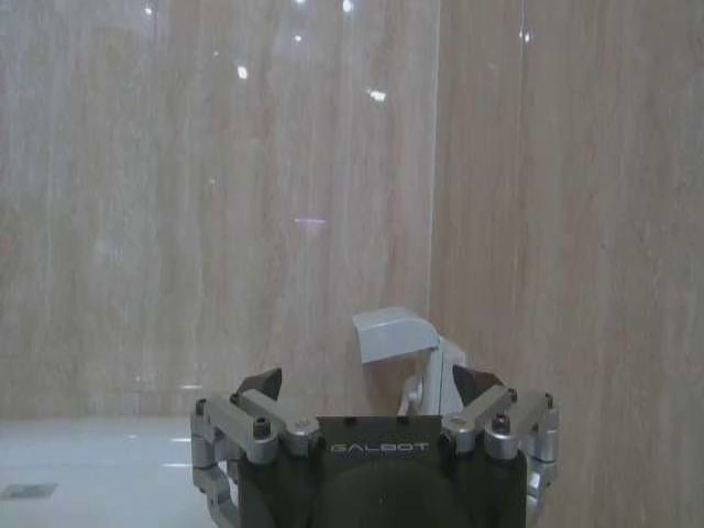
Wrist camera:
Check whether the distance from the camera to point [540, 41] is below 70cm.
Yes
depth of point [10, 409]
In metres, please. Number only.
0.516
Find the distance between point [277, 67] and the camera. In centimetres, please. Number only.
59.7
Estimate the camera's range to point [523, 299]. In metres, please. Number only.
0.392
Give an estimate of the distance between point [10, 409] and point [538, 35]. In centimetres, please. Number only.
78.8
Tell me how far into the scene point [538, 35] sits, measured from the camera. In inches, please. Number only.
14.8
